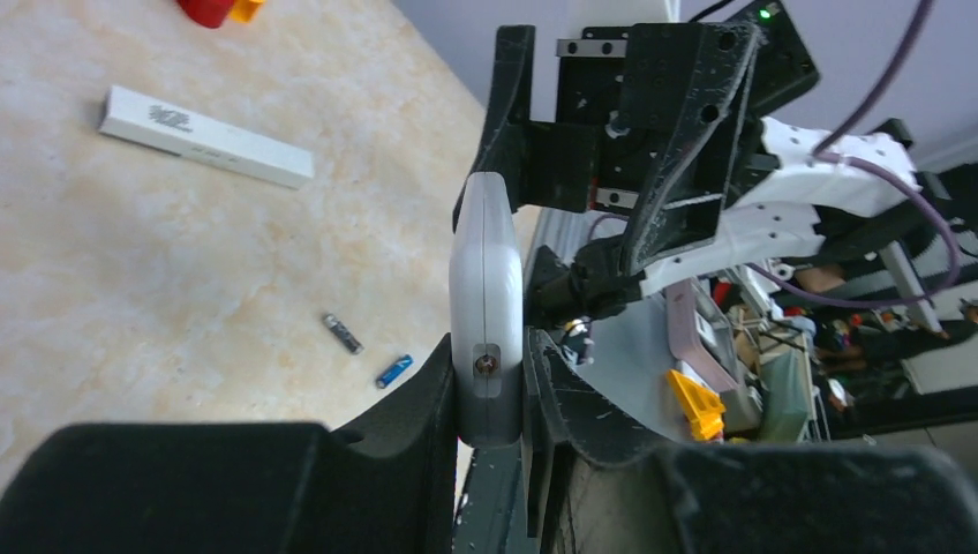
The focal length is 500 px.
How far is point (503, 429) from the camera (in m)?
0.12
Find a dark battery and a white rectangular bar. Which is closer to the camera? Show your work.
Dark battery: pixel (331, 320), depth ≈ 42.8 cm
White rectangular bar: pixel (144, 120), depth ≈ 35.2 cm
Comparison: 35.2 < 42.8
Answer: white rectangular bar
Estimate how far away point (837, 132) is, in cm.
41.9
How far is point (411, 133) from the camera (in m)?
0.61
